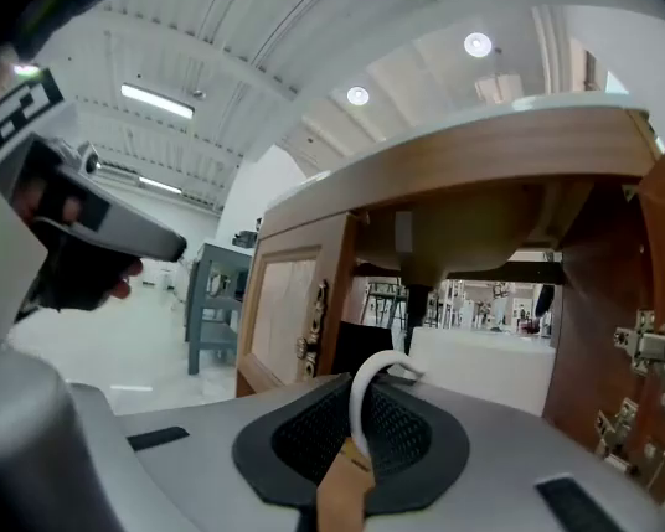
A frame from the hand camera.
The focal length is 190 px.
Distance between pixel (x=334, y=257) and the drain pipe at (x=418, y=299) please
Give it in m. 0.171 meters
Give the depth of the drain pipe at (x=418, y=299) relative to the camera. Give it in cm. 27.7 centimeters
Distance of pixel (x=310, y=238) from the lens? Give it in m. 0.240 meters
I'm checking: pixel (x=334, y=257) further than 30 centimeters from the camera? No
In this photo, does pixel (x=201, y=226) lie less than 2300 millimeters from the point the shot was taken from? No
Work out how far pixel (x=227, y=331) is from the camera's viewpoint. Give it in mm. 1286 millimeters
